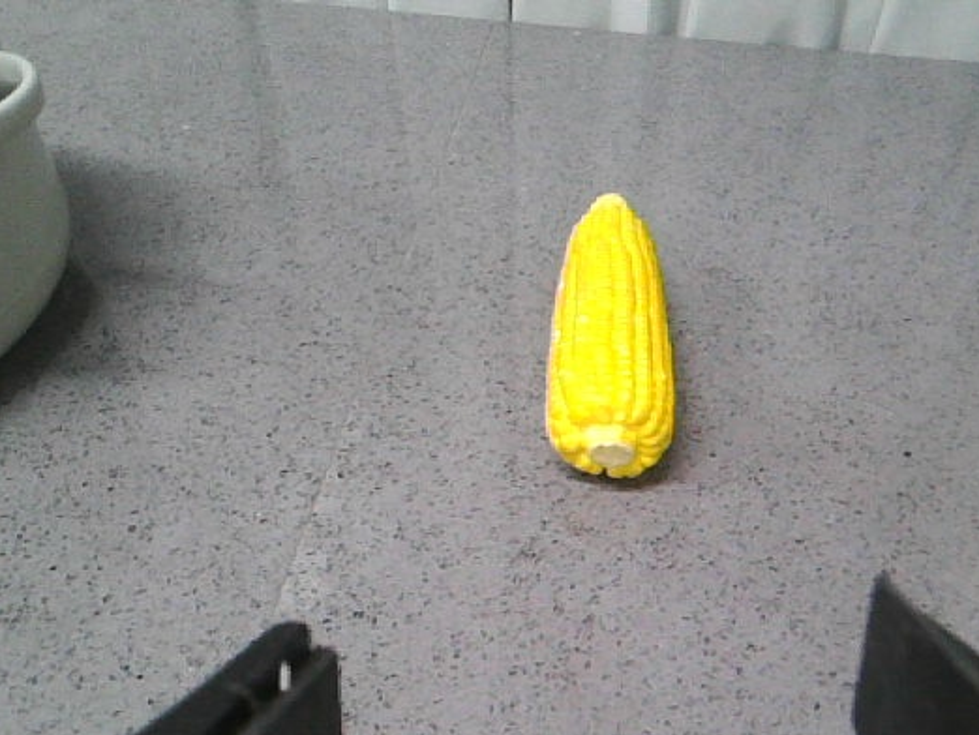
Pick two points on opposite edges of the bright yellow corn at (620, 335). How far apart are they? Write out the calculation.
Real size ≈ 4.7 cm
Endpoints: (552, 335), (666, 335)
Size in pixels = 666 − 552 = 114 px
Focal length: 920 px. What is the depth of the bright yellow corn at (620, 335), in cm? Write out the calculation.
Distance = focal length × real size / size in pixels = 920 × 4.7 / 114 = 37.9 cm
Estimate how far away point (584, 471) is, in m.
0.38
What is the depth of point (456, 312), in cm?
44.4
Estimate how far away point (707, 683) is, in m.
0.31
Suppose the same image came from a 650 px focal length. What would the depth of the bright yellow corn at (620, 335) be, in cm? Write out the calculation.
Distance = focal length × real size / size in pixels = 650 × 4.7 / 114 = 26.8 cm
